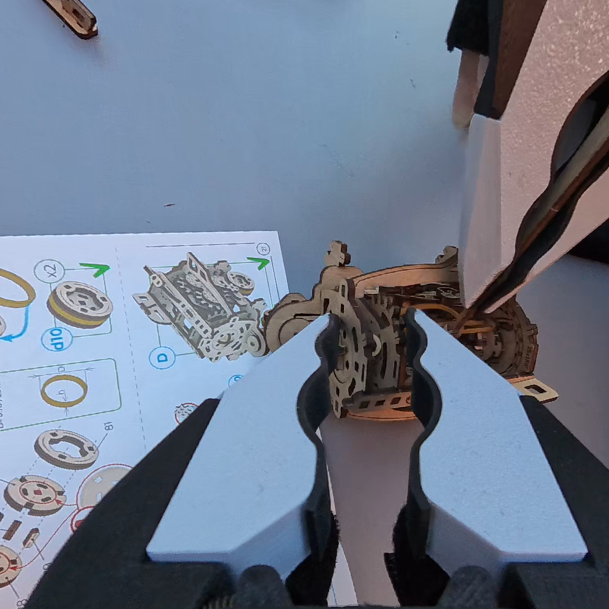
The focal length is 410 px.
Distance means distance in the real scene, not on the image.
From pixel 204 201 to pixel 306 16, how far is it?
13.9cm

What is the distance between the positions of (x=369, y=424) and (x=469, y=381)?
0.12 meters

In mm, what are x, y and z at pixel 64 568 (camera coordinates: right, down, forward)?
(-35, 40, 65)

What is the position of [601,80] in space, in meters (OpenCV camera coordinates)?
(0.079, -0.059, 0.104)

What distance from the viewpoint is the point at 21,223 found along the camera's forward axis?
194 mm

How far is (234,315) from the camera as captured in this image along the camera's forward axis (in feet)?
0.66

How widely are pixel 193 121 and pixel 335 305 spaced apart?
0.13 meters

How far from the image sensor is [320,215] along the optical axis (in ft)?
0.76

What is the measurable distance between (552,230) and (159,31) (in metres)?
0.22

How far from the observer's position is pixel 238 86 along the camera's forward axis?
241 millimetres

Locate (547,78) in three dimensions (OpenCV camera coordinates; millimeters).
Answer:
(63, -57, 104)

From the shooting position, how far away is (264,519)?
0.07m

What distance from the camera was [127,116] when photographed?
0.22 m

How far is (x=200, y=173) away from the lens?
22.1 centimetres

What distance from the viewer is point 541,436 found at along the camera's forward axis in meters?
0.07

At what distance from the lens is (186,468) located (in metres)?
0.08
